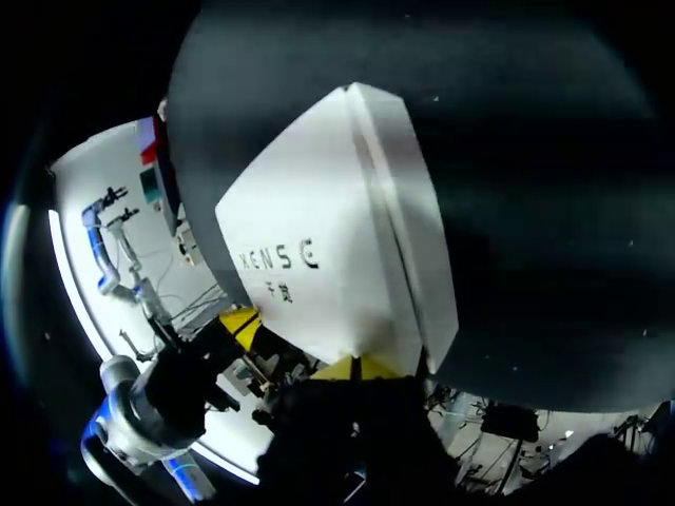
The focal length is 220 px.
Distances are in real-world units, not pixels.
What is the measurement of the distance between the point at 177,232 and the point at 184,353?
268.7cm

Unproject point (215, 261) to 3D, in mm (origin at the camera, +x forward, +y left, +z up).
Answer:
(491, 353, 22)

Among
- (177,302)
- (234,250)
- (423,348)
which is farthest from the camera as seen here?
(177,302)

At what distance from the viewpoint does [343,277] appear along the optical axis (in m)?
0.093

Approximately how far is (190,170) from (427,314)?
0.516 meters

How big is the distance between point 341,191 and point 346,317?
5.8 centimetres

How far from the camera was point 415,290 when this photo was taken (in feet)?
0.285

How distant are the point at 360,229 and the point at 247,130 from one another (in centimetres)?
18.4

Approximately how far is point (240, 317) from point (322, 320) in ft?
0.407

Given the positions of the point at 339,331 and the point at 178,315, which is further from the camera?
the point at 178,315

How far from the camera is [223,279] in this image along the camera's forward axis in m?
0.522

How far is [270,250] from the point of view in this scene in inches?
5.13

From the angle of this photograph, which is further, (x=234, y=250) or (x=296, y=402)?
(x=234, y=250)

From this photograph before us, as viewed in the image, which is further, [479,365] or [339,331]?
[479,365]

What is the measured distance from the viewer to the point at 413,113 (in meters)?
0.084

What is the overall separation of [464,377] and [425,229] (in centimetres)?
14.0

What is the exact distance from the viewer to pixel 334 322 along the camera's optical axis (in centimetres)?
11.2

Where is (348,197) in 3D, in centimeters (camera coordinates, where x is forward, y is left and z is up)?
(7.5, 0.2, 2.6)

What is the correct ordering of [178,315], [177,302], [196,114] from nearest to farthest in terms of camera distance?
[196,114] < [178,315] < [177,302]

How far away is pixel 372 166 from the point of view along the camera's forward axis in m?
0.073

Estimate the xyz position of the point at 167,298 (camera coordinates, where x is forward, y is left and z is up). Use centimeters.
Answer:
(215.3, 247.1, -37.6)

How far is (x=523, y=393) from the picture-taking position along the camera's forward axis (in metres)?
0.118

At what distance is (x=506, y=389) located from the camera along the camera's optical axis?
12.8 cm
